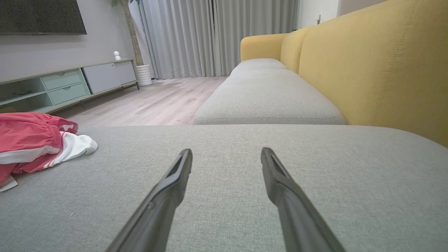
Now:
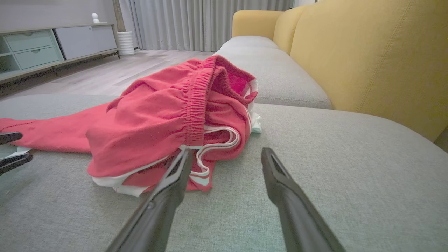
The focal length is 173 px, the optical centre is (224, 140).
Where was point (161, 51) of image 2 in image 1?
[175, 79]
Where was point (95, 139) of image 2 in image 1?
moved
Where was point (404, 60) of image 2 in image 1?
[410, 73]
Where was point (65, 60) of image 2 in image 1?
[92, 94]
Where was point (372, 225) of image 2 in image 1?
[391, 231]
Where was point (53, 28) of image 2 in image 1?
[81, 67]
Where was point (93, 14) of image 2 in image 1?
[115, 52]
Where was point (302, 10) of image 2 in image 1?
[306, 32]
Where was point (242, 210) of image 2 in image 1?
[271, 222]
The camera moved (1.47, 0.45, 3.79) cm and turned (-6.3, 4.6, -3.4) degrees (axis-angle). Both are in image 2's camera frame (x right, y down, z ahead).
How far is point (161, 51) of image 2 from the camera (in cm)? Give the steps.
Same point in image 1: (175, 79)
Lens distortion: small
Corrected for the turn = (175, 79) rotated by (6.3, -4.6, 3.4) degrees = (161, 51)
Parallax in x = 161 - 161 = 0 px, too small to triangulate
Depth ≈ 338.9 cm
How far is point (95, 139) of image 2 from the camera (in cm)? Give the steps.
Same point in image 1: it moved, so can't triangulate
Depth ≈ 15.2 cm
